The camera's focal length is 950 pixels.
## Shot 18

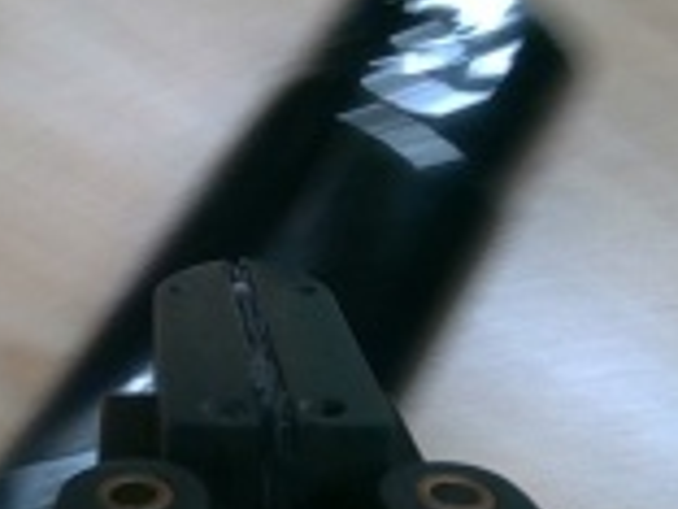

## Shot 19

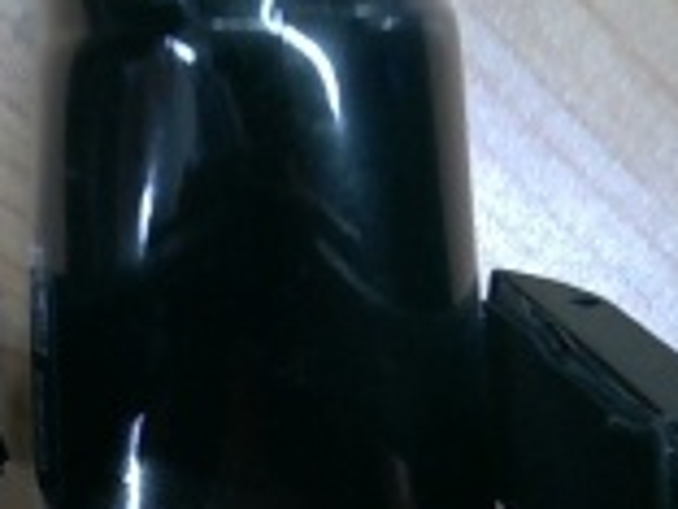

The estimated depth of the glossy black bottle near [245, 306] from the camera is 72 millimetres.
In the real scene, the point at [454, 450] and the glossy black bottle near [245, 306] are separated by 21 millimetres, point to point.
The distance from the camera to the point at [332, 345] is 74 millimetres.
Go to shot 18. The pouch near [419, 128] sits 164 millimetres from the camera.
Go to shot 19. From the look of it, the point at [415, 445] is 76 millimetres from the camera.
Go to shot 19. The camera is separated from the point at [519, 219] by 121 millimetres.
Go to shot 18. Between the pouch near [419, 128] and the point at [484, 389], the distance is 44 millimetres.
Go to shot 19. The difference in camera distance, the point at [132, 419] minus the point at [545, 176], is -49 millimetres.
